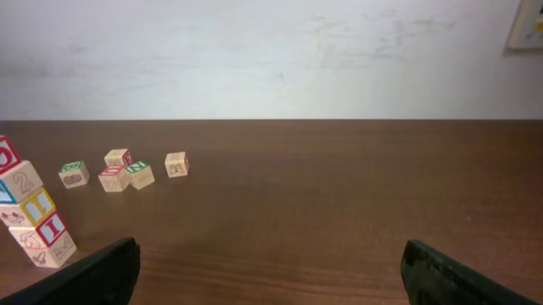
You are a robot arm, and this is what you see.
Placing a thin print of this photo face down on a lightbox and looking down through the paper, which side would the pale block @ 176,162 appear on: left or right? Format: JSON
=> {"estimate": "right"}
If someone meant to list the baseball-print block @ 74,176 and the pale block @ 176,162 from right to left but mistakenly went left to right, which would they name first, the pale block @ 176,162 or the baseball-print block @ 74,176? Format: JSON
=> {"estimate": "the baseball-print block"}
